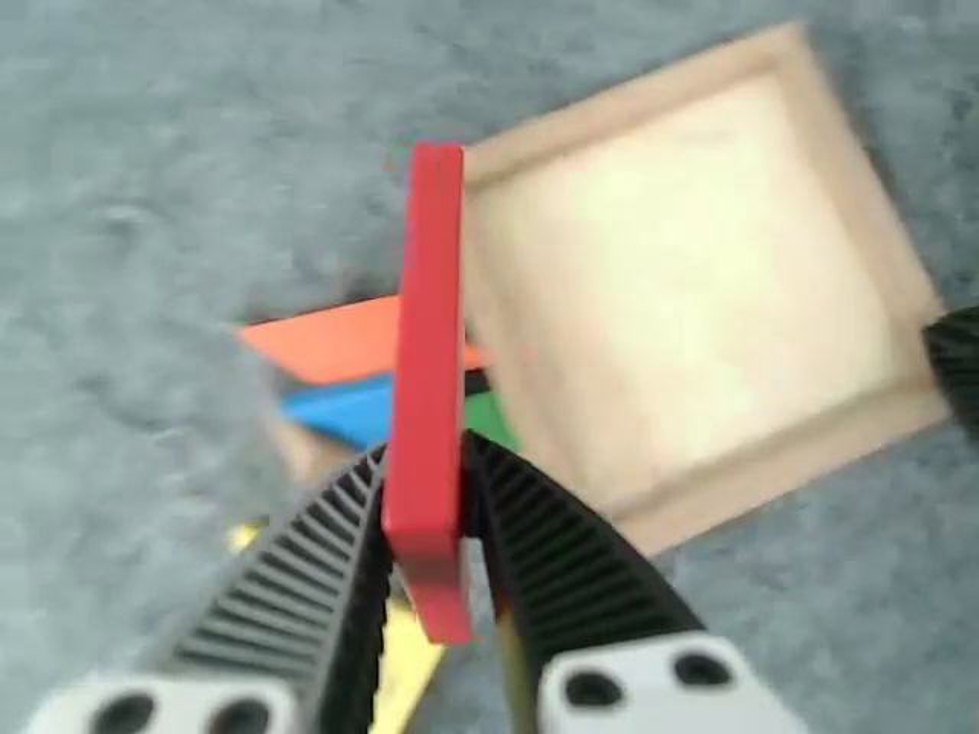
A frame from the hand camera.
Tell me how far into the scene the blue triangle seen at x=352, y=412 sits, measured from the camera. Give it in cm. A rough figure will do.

roughly 19 cm

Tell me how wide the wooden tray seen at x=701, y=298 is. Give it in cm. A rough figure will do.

roughly 13 cm

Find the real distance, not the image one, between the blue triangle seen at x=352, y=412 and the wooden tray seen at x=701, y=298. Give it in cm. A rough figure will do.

roughly 11 cm

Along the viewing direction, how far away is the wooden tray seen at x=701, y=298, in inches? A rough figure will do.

roughly 8 in

